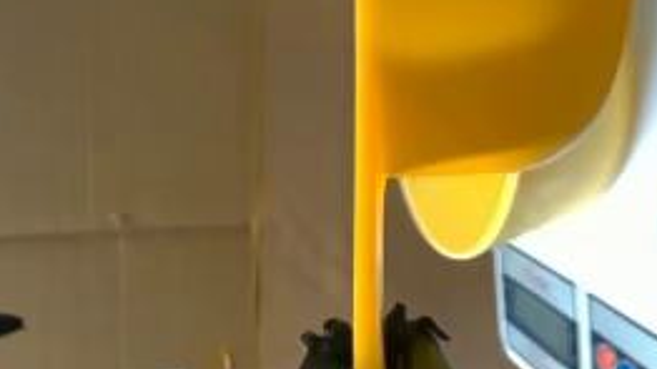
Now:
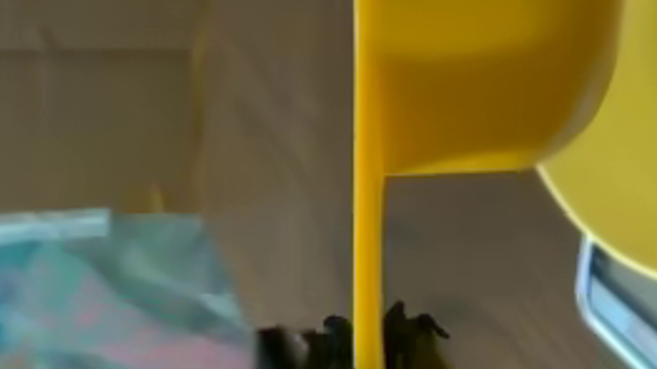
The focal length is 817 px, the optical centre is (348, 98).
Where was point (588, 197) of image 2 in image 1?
[439, 228]
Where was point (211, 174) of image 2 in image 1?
[271, 331]
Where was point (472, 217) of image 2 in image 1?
[448, 307]
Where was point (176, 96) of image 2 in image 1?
[239, 264]
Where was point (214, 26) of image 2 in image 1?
[267, 198]
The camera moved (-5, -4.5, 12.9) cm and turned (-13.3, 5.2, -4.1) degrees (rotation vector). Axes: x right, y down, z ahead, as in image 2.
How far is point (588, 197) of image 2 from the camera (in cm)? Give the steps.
In image 1: (439, 228)
Lens distortion: small
Corrected for the turn = (439, 228) rotated by (13.3, -5.2, 4.1) degrees = (361, 40)
Parallax in x = 361 - 588 = -227 px
Pixels from centre = 361 - 348 = 13 px
Depth = (focal length * move right - pixels from centre * move ahead) / parallax = (817 * (-5) - 13 * 12.9) / (-227) = (-4085 - 167.7) / (-227) = -4252.7 / (-227) = 18.7 cm
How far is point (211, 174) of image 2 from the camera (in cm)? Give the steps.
In image 1: (271, 331)
Lens distortion: small
Corrected for the turn = (271, 331) rotated by (13.3, -5.2, 4.1) degrees = (190, 129)
Parallax in y = 129 - 174 = -45 px
Pixels from centre = 129 - 98 = 31 px
Depth = (focal length * move down - pixels from centre * move ahead) / parallax = (817 * (-4.5) - 31 * 12.9) / (-45) = (-3676.5 - 399.9) / (-45) = -4076.4 / (-45) = 90.6 cm
